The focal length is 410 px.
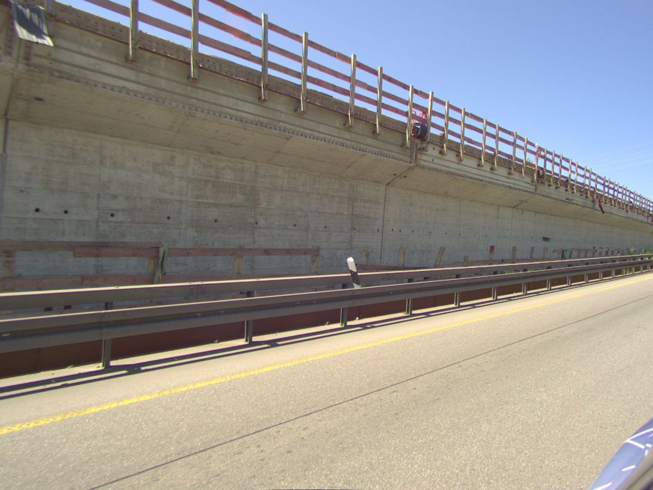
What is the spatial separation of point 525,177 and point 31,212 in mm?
18223

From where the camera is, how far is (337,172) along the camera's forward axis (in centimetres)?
1172

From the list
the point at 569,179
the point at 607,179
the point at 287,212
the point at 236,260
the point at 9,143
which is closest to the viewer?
the point at 9,143

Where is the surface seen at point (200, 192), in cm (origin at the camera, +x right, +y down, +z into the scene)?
(-283, -115, 901)

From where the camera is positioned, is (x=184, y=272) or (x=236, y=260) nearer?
(x=184, y=272)

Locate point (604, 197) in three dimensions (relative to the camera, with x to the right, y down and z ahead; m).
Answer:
(17.74, -2.90, 26.40)

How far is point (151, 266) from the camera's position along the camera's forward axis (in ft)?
22.3

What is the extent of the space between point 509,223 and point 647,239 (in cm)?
3626

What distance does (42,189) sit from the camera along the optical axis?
7.01m

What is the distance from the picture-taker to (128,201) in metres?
8.01

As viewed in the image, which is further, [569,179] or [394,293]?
[569,179]

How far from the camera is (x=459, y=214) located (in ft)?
54.8

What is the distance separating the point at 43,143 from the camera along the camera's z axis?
6.98 metres

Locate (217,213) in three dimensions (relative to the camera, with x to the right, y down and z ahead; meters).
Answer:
(-2.54, -0.70, 9.33)

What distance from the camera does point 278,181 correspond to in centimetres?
1045

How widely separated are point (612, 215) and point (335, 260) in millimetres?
27775

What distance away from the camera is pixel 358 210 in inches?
494

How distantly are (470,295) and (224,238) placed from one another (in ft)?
23.5

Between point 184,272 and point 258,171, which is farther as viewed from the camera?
point 258,171

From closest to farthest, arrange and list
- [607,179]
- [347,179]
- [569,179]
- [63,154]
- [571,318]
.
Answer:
[63,154] < [571,318] < [347,179] < [569,179] < [607,179]

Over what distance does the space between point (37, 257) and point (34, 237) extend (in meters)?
0.33

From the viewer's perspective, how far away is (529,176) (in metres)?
18.7

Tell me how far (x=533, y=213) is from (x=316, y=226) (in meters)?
15.4
